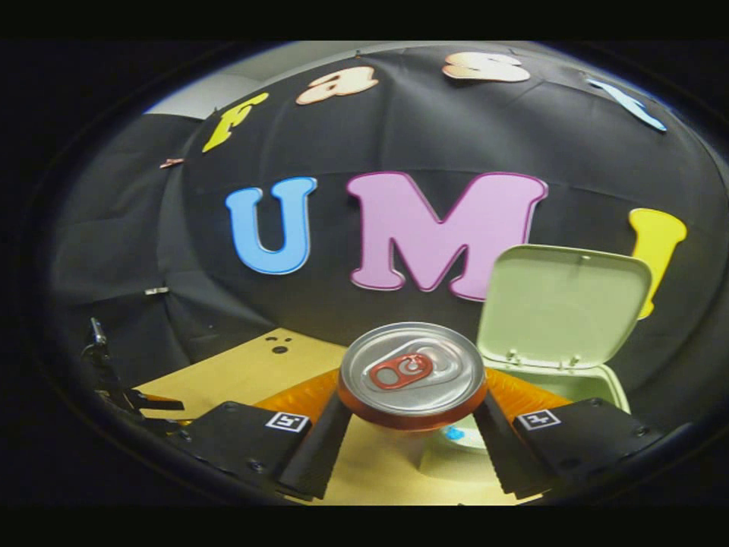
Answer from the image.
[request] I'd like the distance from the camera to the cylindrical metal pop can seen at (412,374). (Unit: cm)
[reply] 9.7 centimeters from the camera.
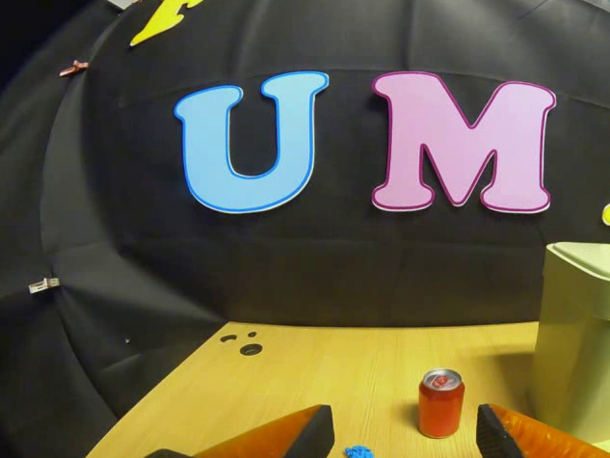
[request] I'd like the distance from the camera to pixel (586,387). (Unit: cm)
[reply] 18.1 centimeters from the camera.
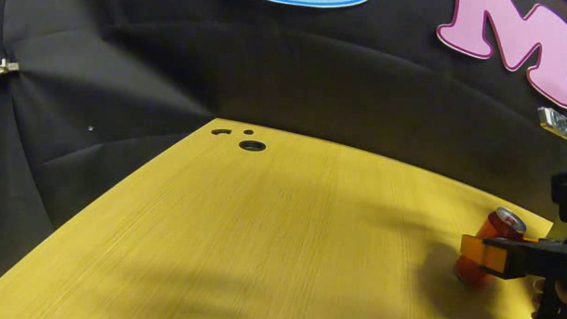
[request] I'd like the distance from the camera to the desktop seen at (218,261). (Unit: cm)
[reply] 31.1 centimeters from the camera.
